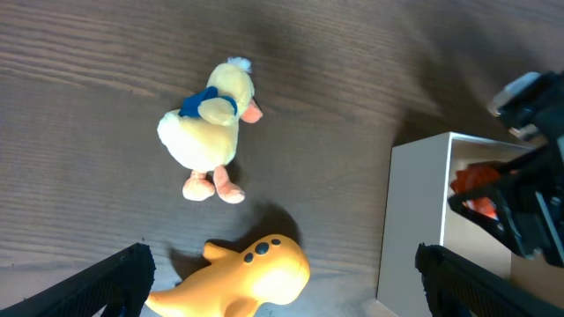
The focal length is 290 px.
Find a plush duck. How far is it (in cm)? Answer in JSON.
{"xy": [198, 128], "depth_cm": 26.4}
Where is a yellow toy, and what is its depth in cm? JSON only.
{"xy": [257, 276], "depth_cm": 25.8}
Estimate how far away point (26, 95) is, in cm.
29.7
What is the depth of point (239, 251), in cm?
31.6
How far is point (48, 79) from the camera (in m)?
0.302
